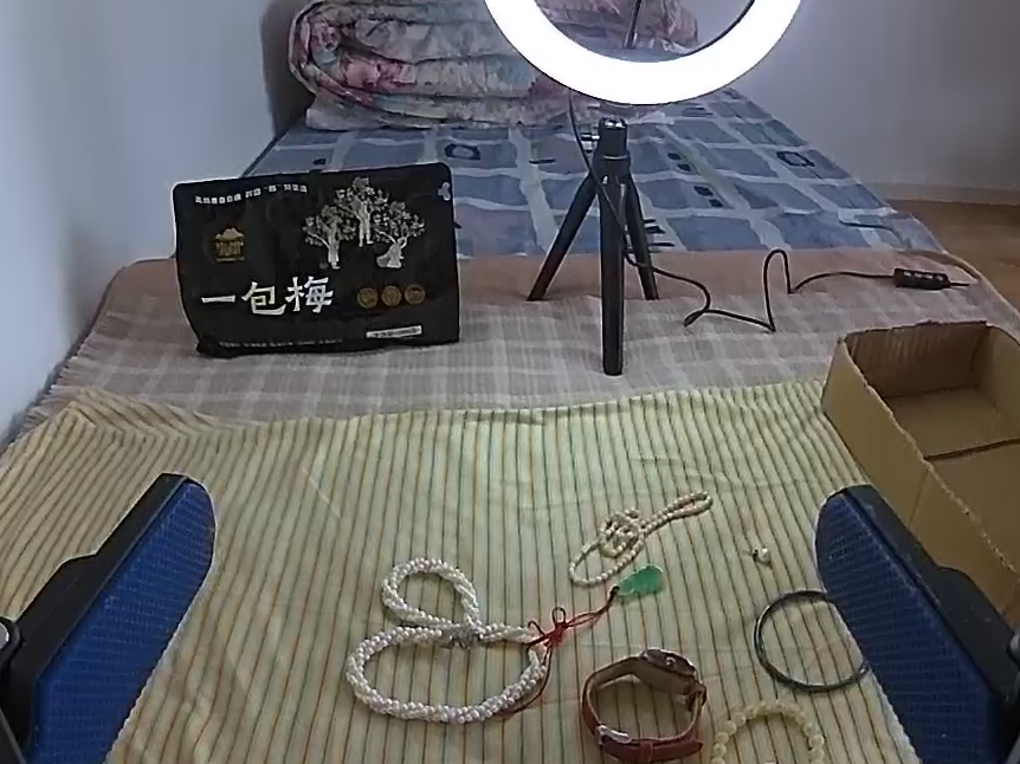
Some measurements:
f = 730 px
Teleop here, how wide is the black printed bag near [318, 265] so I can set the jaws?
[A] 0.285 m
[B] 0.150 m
[B]
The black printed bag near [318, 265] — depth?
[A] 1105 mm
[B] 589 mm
[B]
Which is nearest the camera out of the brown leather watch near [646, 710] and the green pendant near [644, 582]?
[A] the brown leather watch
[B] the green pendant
[A]
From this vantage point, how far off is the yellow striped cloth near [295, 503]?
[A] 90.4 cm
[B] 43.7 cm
[B]
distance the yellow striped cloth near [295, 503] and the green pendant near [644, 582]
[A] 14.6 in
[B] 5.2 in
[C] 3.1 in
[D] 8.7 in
[D]
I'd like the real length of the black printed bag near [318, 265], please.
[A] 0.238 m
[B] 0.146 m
[A]
